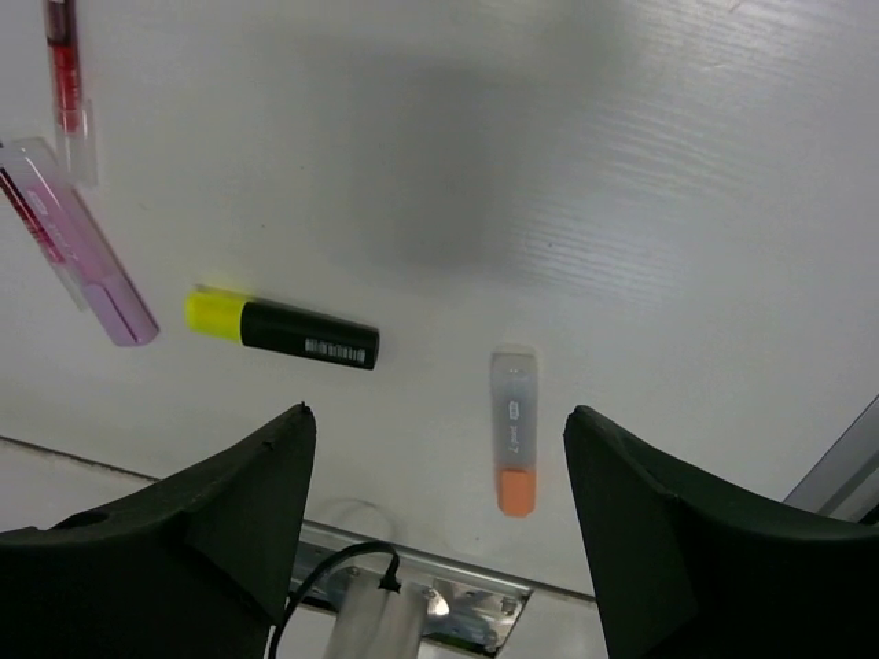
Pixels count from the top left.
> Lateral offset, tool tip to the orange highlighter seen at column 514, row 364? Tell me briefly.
3.8 cm right or so.
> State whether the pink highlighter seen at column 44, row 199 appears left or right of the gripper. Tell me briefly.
From what I can see, left.
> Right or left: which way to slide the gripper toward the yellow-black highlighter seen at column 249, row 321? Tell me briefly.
Left for the yellow-black highlighter seen at column 249, row 321.
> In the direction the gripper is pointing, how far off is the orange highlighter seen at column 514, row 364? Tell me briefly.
9.5 cm from the fingertips.
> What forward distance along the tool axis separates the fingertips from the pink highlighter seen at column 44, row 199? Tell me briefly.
14.9 cm more.
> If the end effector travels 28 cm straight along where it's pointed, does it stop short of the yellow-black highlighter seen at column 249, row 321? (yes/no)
no
